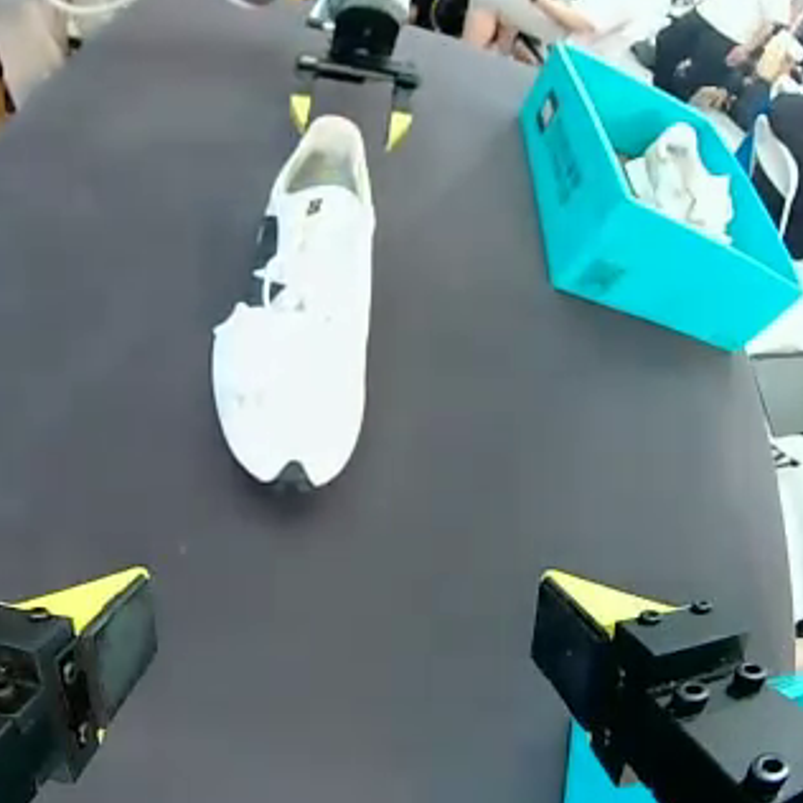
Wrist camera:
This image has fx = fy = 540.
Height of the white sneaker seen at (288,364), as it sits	108 mm
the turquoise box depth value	503 mm
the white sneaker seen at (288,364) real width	88 mm
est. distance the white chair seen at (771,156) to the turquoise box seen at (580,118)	1668 mm
